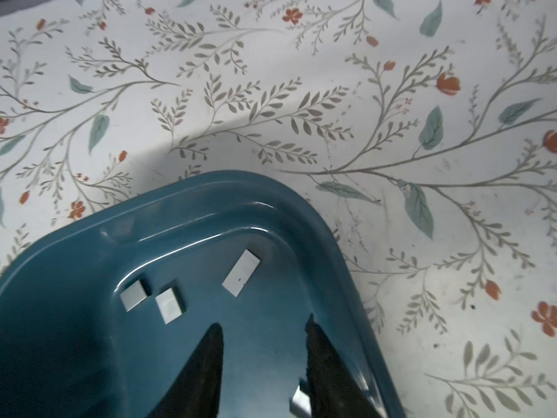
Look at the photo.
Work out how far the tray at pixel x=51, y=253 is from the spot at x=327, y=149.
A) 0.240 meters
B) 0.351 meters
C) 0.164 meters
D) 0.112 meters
C
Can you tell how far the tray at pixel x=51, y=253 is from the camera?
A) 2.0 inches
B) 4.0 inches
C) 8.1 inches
B
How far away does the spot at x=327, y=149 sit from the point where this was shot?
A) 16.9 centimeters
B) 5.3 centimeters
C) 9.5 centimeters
A
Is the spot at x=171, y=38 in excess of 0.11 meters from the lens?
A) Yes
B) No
A
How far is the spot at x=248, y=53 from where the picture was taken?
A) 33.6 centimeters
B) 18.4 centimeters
B
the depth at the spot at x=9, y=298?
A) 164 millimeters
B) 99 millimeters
B
